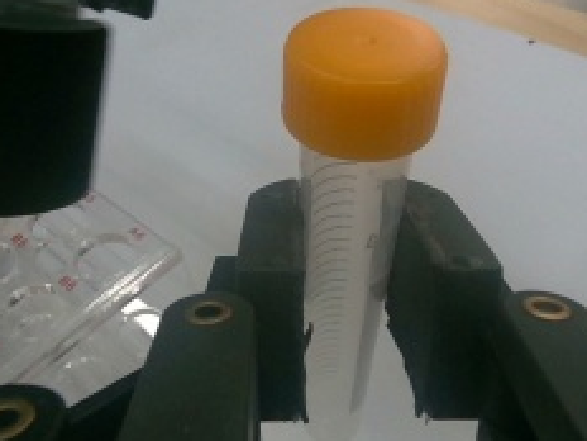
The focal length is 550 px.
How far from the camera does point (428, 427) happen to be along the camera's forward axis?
0.192 m

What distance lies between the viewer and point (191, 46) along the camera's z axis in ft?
1.212

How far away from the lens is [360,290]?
84 millimetres

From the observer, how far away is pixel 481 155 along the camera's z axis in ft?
0.942

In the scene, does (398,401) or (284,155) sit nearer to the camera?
(398,401)

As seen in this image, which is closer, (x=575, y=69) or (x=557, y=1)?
(x=575, y=69)

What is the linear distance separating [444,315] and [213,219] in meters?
0.202

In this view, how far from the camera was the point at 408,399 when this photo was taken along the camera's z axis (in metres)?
0.199

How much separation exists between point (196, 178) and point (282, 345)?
218 millimetres

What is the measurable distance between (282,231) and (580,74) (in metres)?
0.325

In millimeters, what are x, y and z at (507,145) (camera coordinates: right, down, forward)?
(115, -40, 293)

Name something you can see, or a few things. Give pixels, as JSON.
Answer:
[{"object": "clear tube", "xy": [352, 244]}]

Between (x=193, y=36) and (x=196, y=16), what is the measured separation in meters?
0.029

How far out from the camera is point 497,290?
6.9 cm

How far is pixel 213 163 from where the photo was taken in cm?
29.0

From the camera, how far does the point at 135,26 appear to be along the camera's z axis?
15.36 inches

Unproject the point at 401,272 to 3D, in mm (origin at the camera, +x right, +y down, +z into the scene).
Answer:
(16, 8, 82)

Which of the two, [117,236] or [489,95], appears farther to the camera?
[489,95]
